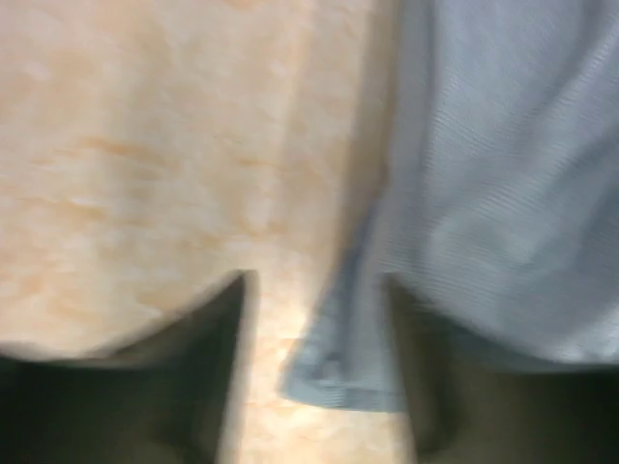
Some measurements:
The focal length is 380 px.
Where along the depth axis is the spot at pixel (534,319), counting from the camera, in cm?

Approx. 31.5 centimetres.

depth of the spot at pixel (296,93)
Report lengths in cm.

Approx. 32.0 centimetres.

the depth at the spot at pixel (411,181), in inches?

Approx. 13.0 inches.

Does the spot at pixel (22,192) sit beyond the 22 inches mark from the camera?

No.

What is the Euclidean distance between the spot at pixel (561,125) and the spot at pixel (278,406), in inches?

Approx. 14.0 inches.

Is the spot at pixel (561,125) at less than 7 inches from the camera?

No.

